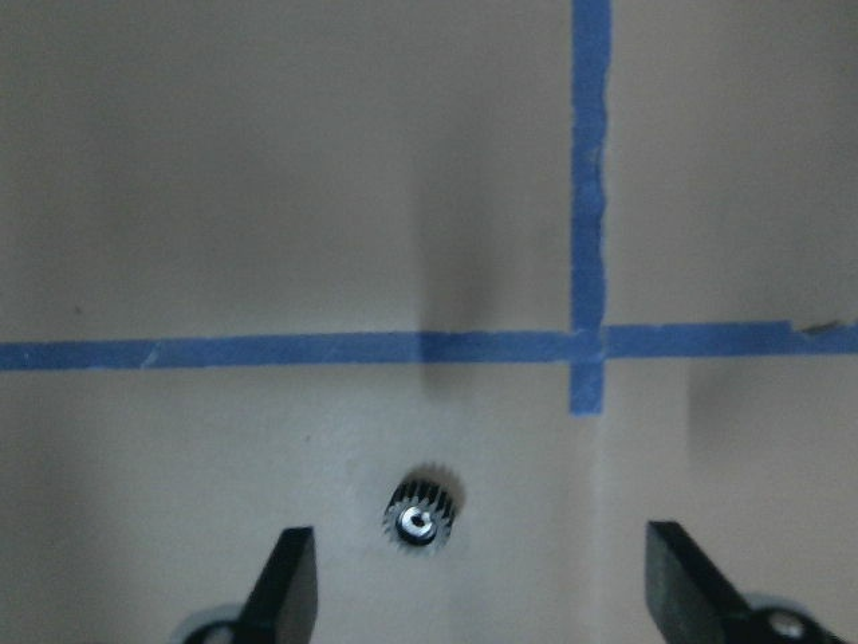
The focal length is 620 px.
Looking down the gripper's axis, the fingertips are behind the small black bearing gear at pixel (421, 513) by 3.8 centimeters.
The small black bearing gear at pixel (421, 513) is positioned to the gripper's left.
